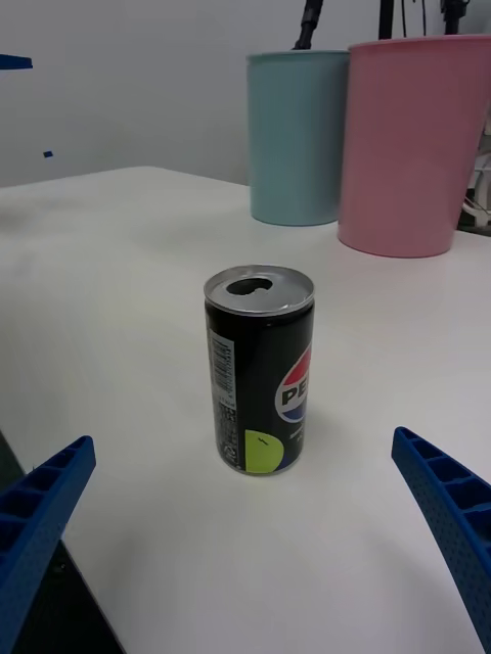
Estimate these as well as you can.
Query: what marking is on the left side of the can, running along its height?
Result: a barcode
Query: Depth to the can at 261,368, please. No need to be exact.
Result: 7 inches
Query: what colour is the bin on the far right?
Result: The bin on the far right is pink.
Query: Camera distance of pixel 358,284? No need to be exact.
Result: 17 inches
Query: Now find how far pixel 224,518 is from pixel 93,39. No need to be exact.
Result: 66 inches
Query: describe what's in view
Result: An opened drink can stands upright on a white tabletop, between two blue gripper fingers at the left and right edges. Behind it are two plastic bins side by side, one light blue and one pink, with dark objects sticking up behind or out of them. The background is a plain pale wall.
